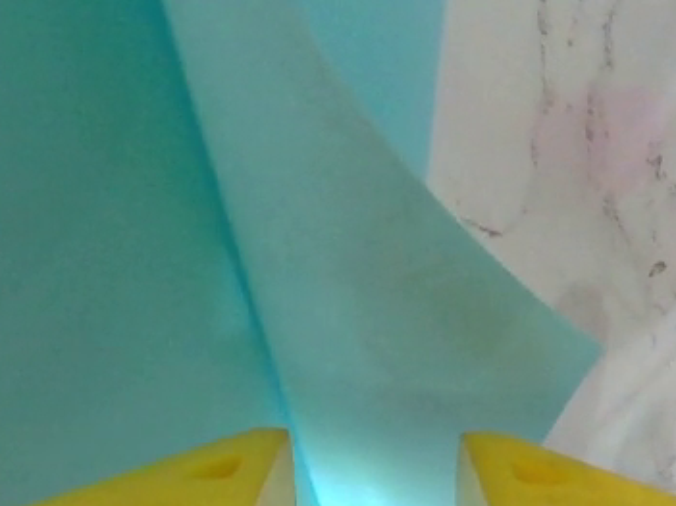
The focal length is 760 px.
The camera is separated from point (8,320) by 9cm.
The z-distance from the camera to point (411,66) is 13cm.
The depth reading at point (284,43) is 11cm.
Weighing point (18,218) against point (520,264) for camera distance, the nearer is point (18,218).
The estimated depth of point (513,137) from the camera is 17cm.
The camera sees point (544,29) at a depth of 16cm.
